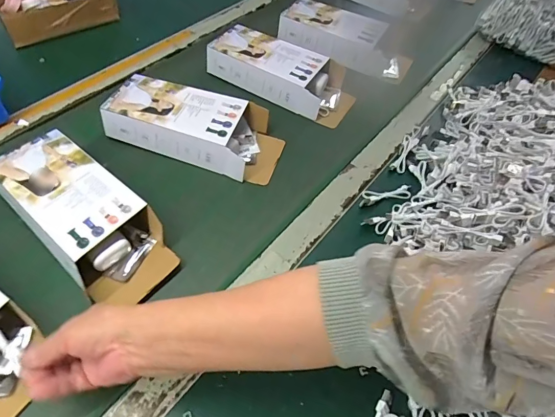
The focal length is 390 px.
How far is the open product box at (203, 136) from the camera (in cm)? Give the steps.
Opposite edges: (109, 97), (281, 155)
True span ≈ 27.1 cm
Span in pixels = √((281 − 109)² + (155 − 97)²) = 182 px
Distance = focal length × true span / span in pixels = 390 × 27.1 / 182 = 58.1 cm
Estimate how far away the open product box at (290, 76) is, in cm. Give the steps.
Opposite edges: (211, 41), (353, 105)
True span ≈ 26.7 cm
Span in pixels = √((353 − 211)² + (105 − 41)²) = 156 px
Distance = focal length × true span / span in pixels = 390 × 26.7 / 156 = 66.8 cm
